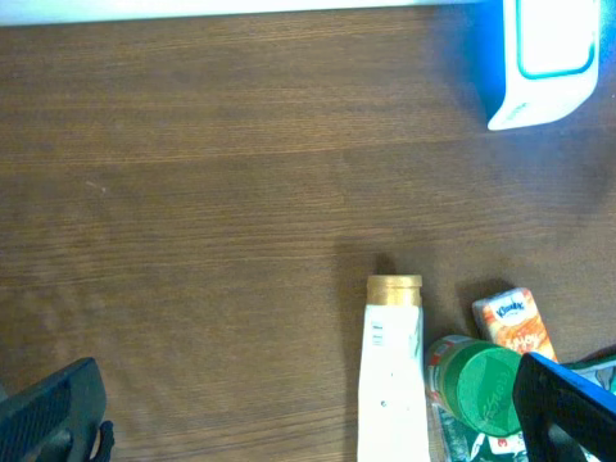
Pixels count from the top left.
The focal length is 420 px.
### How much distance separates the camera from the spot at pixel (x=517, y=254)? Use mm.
409 mm, roughly.

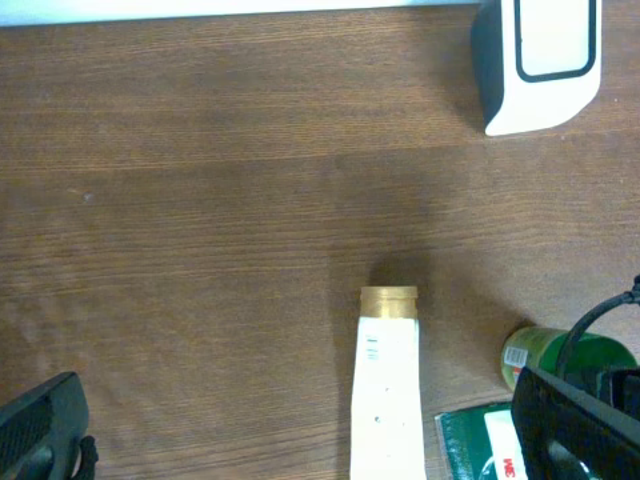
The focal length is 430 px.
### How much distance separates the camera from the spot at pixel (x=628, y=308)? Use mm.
425 mm, roughly.

